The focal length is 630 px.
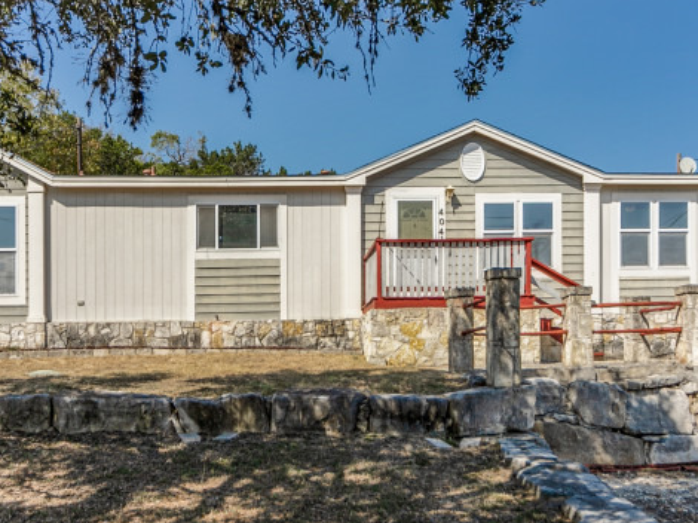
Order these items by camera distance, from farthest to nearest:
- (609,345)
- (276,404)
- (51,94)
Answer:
(609,345)
(276,404)
(51,94)

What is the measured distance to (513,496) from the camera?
3.78 meters

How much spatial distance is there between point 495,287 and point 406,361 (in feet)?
12.9

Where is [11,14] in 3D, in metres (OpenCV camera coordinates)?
(-1.77, -1.30, 3.25)

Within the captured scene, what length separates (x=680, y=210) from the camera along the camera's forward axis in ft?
39.7

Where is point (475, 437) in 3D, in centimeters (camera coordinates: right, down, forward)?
(103, 143, 515)

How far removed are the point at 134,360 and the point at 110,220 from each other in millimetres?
3006

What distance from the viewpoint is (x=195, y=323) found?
11.4 meters

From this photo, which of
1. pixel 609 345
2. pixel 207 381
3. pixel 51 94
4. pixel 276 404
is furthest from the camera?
pixel 609 345

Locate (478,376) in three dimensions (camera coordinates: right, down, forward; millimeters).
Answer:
(1256, 1106, 6093)

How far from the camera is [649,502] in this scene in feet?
17.0

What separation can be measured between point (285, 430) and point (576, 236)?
852cm

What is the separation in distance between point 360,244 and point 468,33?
785 cm

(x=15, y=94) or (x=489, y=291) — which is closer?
(x=15, y=94)

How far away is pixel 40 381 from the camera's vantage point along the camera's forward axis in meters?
7.31

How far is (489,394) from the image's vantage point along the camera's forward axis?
5237 mm

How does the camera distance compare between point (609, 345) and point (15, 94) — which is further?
point (609, 345)

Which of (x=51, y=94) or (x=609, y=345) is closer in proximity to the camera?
(x=51, y=94)

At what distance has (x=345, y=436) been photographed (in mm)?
5059

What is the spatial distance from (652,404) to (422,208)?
234 inches

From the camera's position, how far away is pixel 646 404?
659 centimetres

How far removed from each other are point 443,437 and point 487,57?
296 centimetres

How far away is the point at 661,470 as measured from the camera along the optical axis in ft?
21.5
